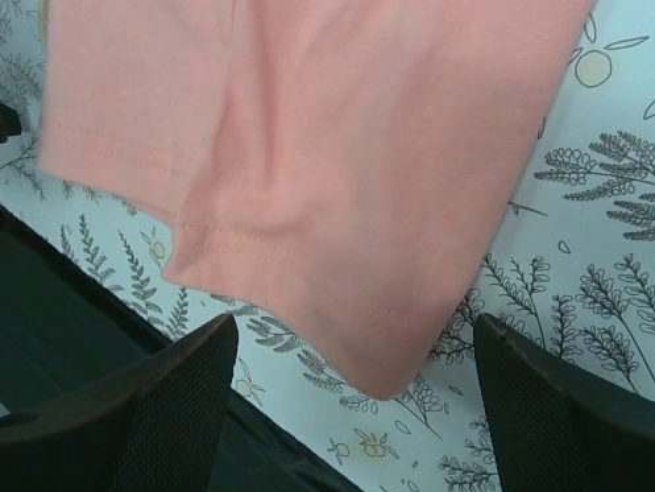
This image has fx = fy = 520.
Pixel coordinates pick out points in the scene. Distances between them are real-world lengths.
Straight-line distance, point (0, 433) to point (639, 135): 14.7 centimetres.
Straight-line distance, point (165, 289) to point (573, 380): 19.2 centimetres.
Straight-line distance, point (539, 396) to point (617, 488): 2.9 centimetres.
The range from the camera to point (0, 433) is 6.8 centimetres.
